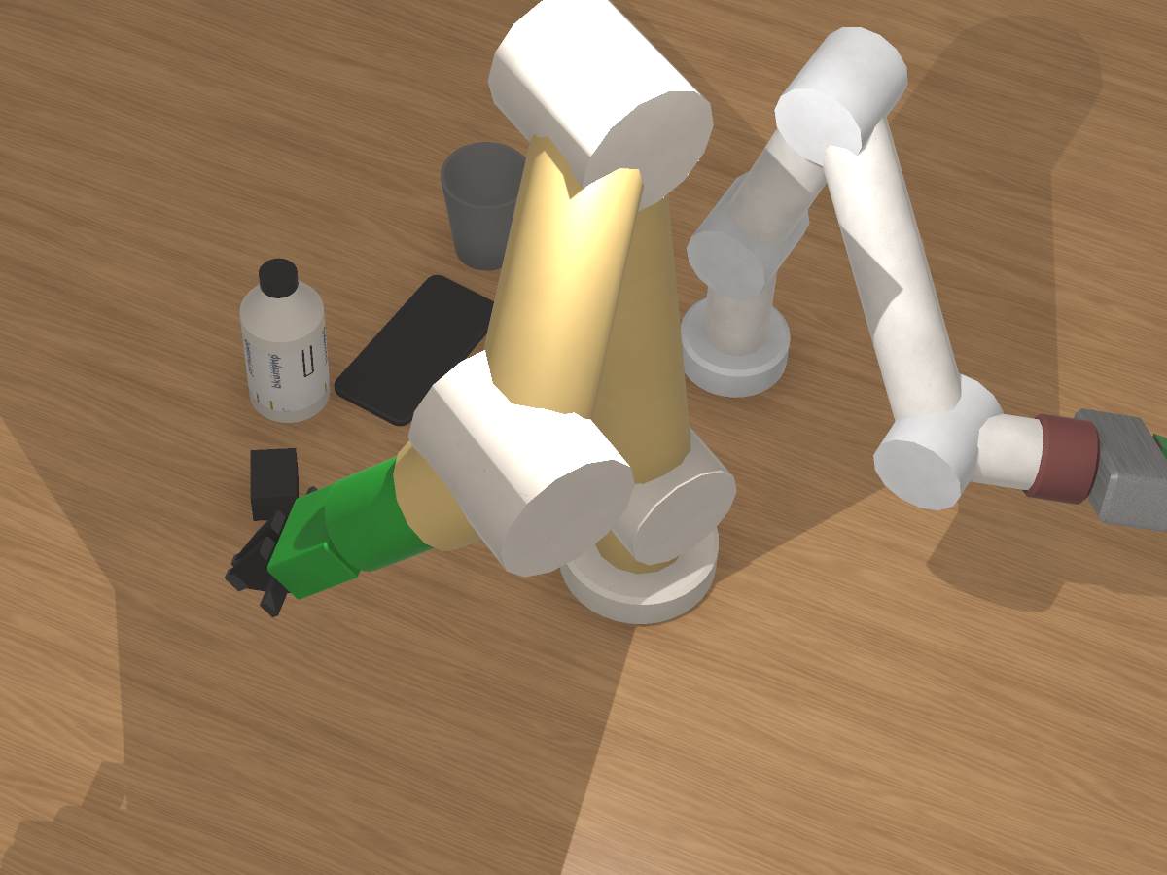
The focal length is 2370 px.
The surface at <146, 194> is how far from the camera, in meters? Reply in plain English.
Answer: Roughly 2.09 m.
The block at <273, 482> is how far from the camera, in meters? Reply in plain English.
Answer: Roughly 1.86 m.
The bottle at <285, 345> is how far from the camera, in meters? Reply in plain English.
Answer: Roughly 1.86 m.
